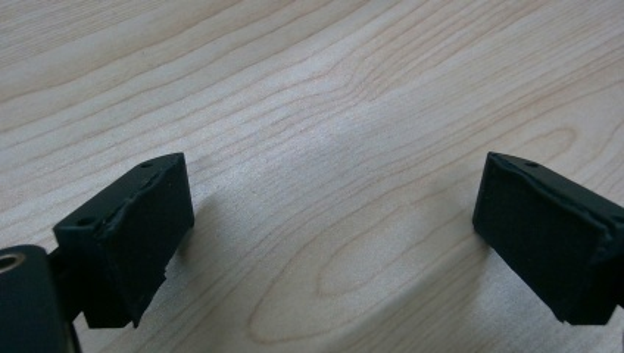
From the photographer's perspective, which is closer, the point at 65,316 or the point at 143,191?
the point at 65,316

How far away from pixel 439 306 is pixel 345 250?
30mm

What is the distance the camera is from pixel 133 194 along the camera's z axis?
0.065 meters

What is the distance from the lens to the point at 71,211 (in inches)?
3.85

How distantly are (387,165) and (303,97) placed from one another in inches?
1.54

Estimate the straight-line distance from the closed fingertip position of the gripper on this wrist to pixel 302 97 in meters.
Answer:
0.034

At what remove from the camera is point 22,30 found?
128 millimetres

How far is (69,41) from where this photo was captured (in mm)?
126

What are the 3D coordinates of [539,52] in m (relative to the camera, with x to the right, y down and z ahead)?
(0.091, -0.050, 0.127)

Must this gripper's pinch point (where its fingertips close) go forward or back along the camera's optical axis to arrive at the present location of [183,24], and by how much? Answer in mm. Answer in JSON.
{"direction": "forward", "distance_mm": 19}

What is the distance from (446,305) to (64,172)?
126mm

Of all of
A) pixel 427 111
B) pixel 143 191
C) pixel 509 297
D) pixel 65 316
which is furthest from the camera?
pixel 427 111

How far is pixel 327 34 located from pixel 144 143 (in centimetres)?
8.1

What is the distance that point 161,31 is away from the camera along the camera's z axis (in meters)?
0.128

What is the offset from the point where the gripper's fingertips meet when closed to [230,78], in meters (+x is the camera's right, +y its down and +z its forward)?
(-0.041, -0.039, 0.008)

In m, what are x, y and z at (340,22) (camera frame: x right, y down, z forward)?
(0.012, -0.064, 0.132)

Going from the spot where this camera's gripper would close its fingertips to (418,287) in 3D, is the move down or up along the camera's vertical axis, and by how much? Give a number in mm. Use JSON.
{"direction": "down", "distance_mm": 30}

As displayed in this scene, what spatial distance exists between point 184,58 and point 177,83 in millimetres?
12

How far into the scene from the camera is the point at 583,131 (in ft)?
0.368

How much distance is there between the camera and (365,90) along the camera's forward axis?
11.8 centimetres

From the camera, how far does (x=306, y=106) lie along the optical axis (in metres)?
0.115

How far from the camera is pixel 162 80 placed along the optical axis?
119 millimetres

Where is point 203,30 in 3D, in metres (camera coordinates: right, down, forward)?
(-0.044, -0.060, 0.129)

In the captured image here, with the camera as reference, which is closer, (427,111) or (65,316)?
(65,316)

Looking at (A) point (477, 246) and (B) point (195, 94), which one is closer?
(A) point (477, 246)

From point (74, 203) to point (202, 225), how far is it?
0.042 m

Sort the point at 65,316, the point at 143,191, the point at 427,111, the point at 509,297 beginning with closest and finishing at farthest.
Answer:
the point at 65,316, the point at 143,191, the point at 509,297, the point at 427,111
